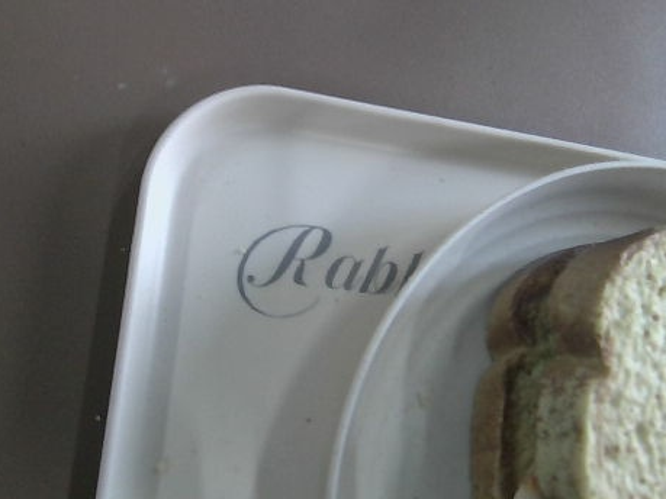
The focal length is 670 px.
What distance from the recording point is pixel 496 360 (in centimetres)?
18.8

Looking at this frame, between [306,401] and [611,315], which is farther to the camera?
[306,401]

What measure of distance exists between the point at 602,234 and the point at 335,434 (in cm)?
10.1

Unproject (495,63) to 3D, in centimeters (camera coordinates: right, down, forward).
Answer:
(5.5, -6.4, 23.2)

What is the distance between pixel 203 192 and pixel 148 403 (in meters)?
0.060

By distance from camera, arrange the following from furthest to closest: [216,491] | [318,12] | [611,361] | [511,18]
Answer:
[511,18] > [318,12] > [216,491] > [611,361]

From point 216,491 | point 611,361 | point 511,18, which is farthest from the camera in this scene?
point 511,18

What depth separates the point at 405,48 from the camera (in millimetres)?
222

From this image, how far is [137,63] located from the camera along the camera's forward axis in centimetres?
19.3

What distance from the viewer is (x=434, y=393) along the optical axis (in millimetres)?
189

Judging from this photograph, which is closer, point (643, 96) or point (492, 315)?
point (492, 315)

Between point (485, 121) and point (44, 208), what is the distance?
14.1 centimetres

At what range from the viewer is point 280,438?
7.33 inches

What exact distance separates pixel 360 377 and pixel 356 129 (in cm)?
7.5

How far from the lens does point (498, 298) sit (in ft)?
0.632

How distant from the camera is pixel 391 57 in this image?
0.219m

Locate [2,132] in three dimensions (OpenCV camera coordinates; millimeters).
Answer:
(-90, -32, 179)

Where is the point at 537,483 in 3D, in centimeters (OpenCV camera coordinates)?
(4.7, 5.4, 16.0)

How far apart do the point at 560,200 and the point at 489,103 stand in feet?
0.153

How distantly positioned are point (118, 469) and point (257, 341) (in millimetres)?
48

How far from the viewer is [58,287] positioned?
0.583 ft

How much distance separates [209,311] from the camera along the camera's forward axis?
7.32 inches

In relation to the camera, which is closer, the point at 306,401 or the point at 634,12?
the point at 306,401
